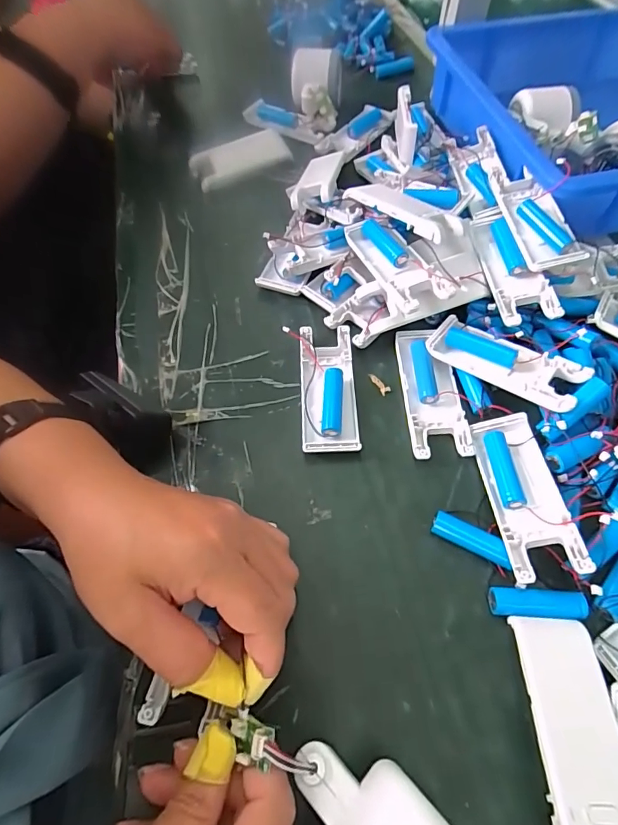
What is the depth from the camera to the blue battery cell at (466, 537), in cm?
27.3
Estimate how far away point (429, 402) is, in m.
0.32
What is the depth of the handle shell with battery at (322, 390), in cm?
33.0
